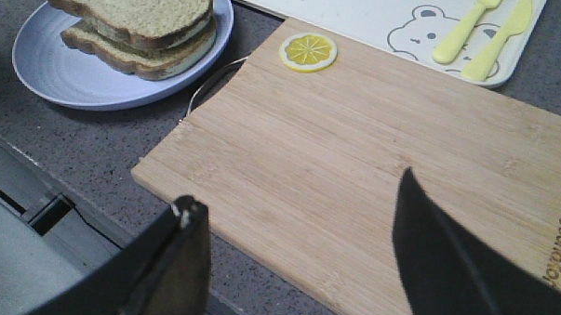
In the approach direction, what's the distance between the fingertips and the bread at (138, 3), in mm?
~369 mm.
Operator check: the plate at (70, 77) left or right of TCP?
Left.
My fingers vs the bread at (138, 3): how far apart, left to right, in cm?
Left: 15.8 cm.
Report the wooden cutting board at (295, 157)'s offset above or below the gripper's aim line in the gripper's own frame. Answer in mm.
Down: 107 mm.
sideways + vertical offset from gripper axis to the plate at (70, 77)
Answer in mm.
Left: 230 mm, down: 74 mm.
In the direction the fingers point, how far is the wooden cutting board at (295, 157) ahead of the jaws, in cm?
~24.1 cm.
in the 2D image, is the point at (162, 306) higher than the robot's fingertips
No.
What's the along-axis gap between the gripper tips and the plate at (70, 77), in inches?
~13.8 in.
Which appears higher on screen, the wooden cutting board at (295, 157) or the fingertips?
The wooden cutting board at (295, 157).
